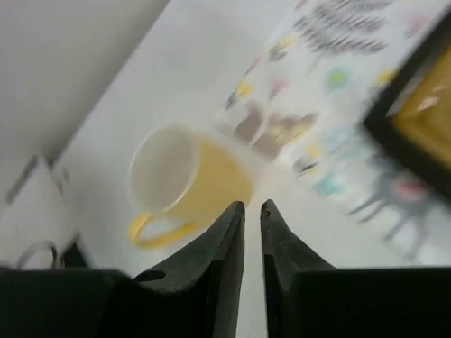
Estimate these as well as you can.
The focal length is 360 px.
The horizontal offset in the image from the tool tip to the yellow handle near <160, 239> is 0.110 m left.
To be in line with the yellow mug near <189, 187>, the fingertips should slide 0.051 m left.
The approach-axis offset between the TCP and the yellow mug near <189, 187> is 0.079 m.
